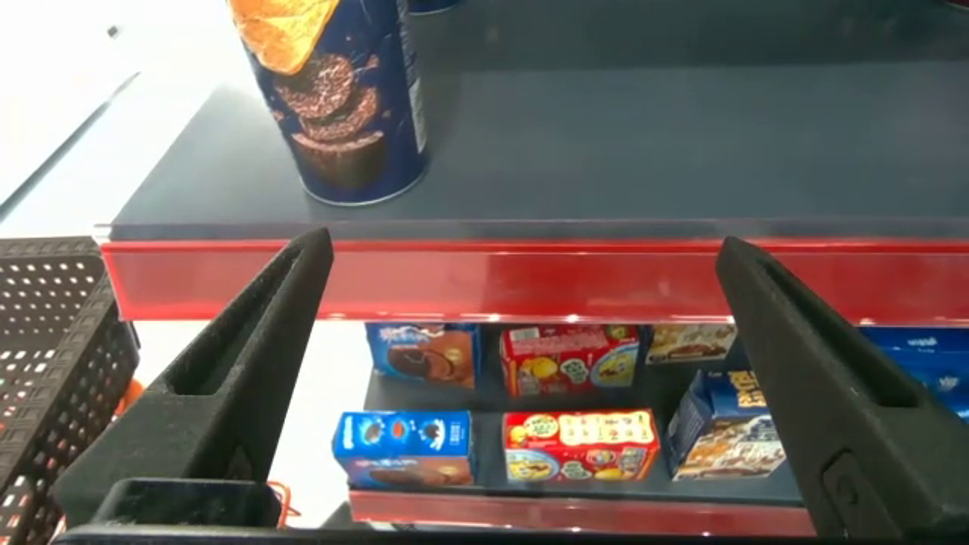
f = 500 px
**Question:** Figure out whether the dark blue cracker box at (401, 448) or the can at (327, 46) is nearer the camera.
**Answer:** The can.

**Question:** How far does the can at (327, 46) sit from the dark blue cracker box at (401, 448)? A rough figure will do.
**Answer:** 39 cm.

